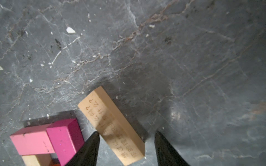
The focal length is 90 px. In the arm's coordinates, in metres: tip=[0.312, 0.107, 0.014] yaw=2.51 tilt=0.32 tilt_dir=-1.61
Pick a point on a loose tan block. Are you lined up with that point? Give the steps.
Loose tan block: at (112, 121)
Going straight down, the gripper lands at: (128, 136)
Gap right in the picture ≈ -0.014 m
Gap up in the picture ≈ 0.018 m
Picture right, in the arm's axes = (cos(yaw), sin(yaw)) = (cos(2.51), sin(2.51)) = (-0.807, 0.590)
Picture up, in the arm's axes = (-sin(yaw), cos(yaw)) = (-0.590, -0.807)
Move = gap right × picture right + gap up × picture up = -0.014 × (-0.807, 0.590) + 0.018 × (-0.590, -0.807) = (0.001, -0.023) m
New position = tip + move = (0.312, 0.107) + (0.001, -0.023) = (0.313, 0.084) m
Distance to move = √(0.001² + (-0.023)²) = 0.023 m
Lined up (within 0.02 m)? 0.023 ≥ 0.02, so no
